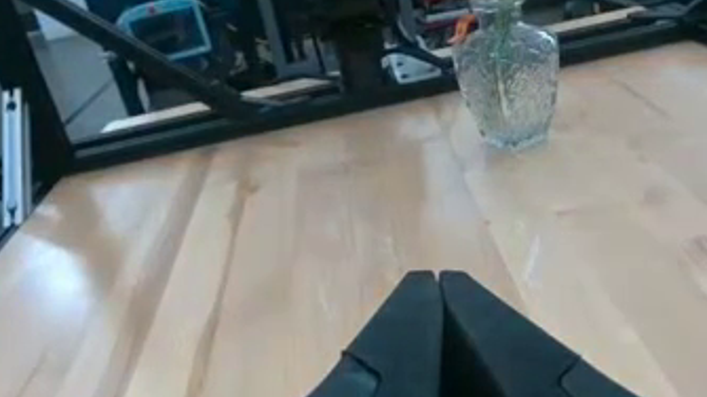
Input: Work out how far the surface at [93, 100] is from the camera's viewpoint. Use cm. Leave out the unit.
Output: 460.7
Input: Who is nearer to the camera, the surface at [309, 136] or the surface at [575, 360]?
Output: surface at [575, 360]
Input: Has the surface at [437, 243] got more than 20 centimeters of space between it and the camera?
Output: yes
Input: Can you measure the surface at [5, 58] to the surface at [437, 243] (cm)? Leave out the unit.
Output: 52.0
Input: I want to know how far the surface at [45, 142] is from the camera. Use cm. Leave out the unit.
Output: 75.6
